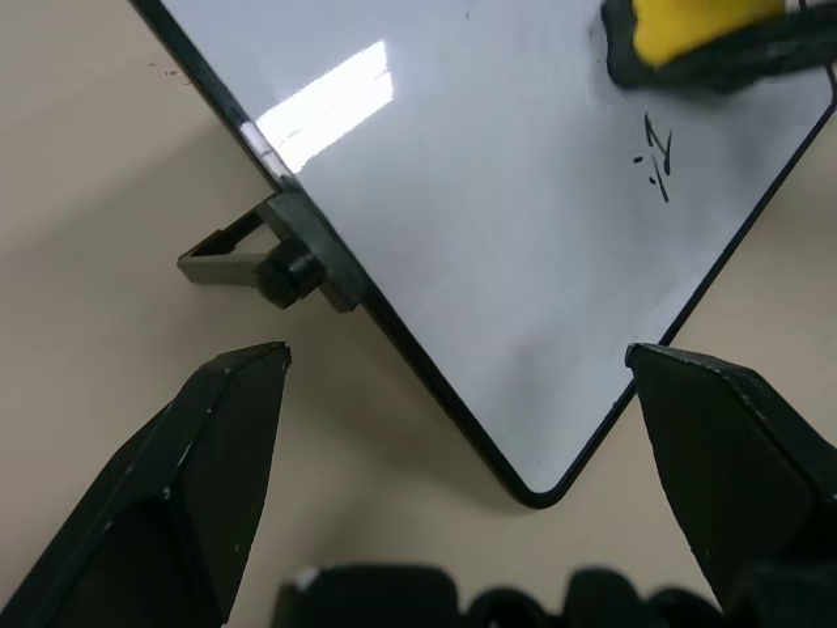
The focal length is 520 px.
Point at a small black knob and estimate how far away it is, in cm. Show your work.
Position in the image: (289, 274)
Endpoints: (265, 295), (311, 253)
Span in the image = √((311 − 265)² + (295 − 253)²) = 62 px
Physical span ≈ 1.2 cm
Distance from the camera = focal length × physical span / span in the image = 520 × 1.2 / 62 = 10.1 cm
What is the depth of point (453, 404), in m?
0.120
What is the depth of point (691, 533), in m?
0.080
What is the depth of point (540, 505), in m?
0.136
